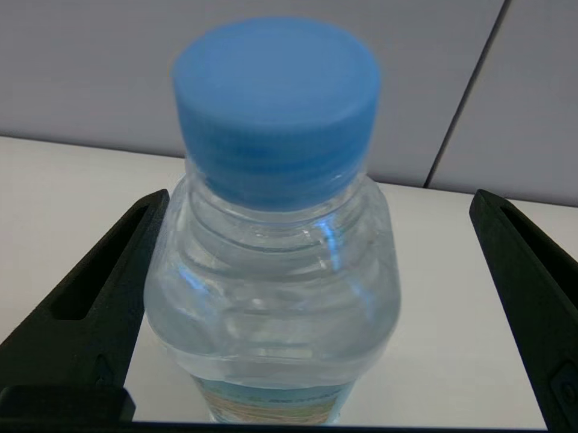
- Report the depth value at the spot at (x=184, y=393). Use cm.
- About 19.2 cm
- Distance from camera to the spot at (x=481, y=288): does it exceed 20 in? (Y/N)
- N
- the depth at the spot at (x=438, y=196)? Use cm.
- About 28.7 cm
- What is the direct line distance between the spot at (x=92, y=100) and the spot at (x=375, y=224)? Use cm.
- About 22.1 cm
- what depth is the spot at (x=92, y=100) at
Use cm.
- About 28.0 cm
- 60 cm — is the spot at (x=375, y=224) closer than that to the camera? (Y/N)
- Y
